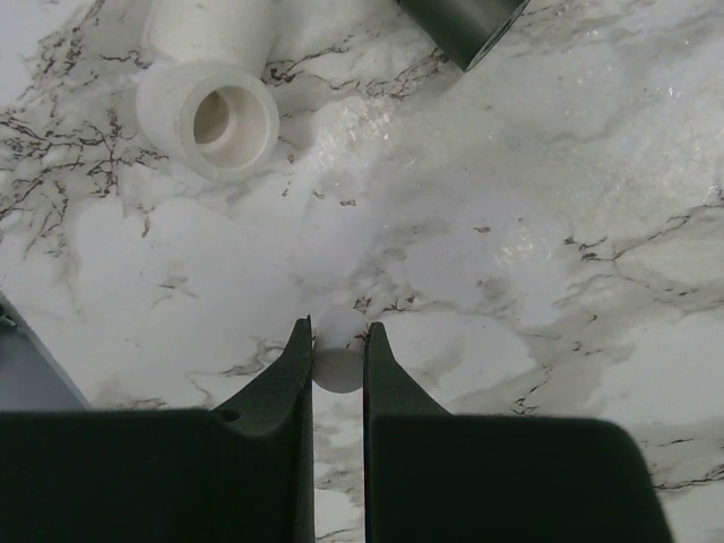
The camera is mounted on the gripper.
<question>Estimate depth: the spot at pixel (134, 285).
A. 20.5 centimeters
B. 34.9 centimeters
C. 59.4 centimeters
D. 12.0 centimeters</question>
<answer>A</answer>
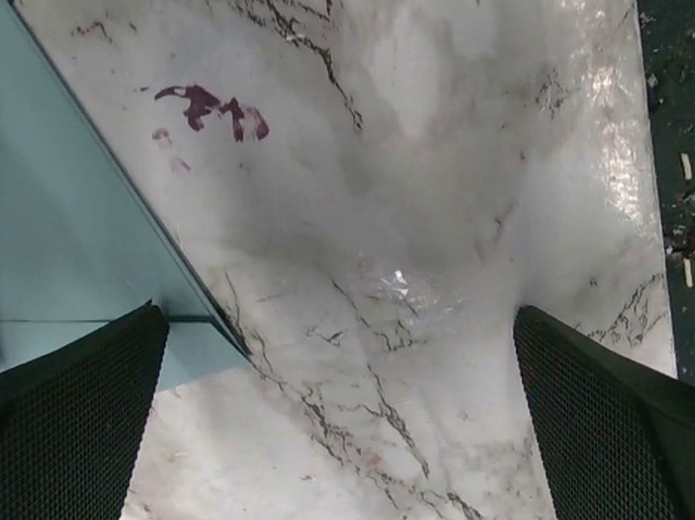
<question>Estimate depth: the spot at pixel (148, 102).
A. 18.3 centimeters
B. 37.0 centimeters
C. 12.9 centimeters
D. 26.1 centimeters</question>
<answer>C</answer>
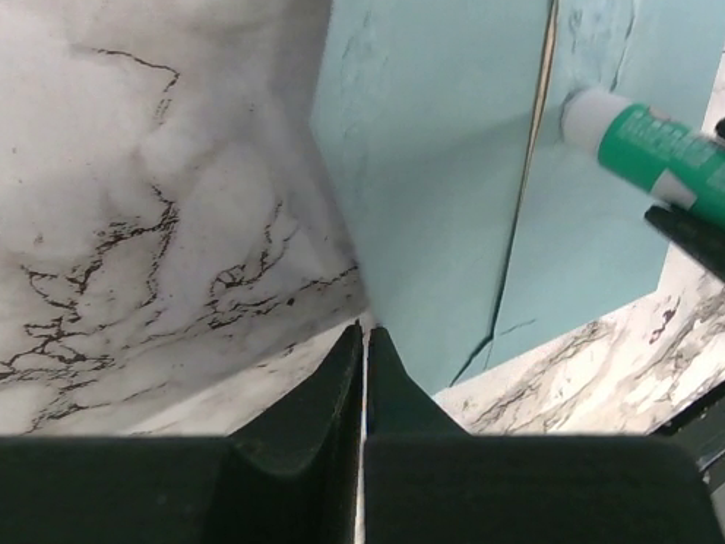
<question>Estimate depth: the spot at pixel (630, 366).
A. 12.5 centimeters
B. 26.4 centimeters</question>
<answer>B</answer>
